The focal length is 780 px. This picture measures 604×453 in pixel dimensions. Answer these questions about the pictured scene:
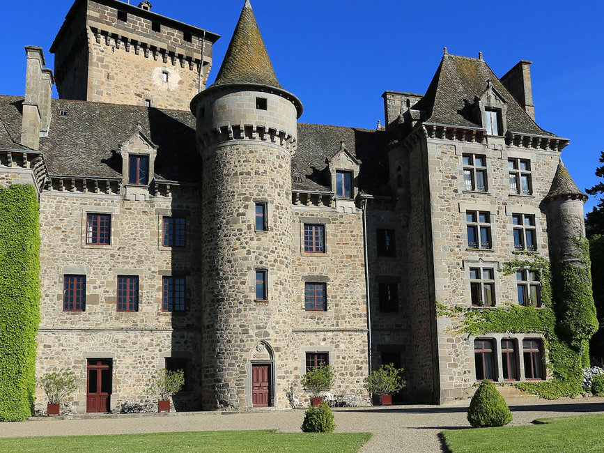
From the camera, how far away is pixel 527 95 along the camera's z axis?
3399cm

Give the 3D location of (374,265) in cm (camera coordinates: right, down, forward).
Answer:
(288, 155, 3091)

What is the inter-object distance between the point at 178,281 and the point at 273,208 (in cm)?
449

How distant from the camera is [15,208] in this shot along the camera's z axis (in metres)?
26.3

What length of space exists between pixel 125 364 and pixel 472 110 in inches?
652

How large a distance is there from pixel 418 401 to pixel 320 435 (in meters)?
13.6

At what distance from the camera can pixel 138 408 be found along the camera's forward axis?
2691 centimetres

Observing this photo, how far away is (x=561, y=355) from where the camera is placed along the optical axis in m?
29.9

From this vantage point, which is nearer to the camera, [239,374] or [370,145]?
[239,374]

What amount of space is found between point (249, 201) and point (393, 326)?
7.73 metres

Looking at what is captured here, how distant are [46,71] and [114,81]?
23.4ft

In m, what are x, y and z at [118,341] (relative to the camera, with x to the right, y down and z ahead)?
(-6.43, 4.02, 27.84)

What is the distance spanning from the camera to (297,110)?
30.4 meters

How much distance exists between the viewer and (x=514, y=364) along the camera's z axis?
29594mm

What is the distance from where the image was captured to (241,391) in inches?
1047

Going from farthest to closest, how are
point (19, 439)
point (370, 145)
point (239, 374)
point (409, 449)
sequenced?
point (370, 145)
point (239, 374)
point (19, 439)
point (409, 449)

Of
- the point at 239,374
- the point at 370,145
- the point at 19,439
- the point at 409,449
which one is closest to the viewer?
the point at 409,449

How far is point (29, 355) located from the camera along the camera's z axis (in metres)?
26.1

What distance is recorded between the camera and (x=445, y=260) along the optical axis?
2936cm

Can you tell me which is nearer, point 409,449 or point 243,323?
point 409,449

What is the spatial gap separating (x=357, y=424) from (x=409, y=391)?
35.6 feet

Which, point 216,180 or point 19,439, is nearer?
point 19,439

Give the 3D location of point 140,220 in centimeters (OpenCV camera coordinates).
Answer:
(-588, -22, 2894)
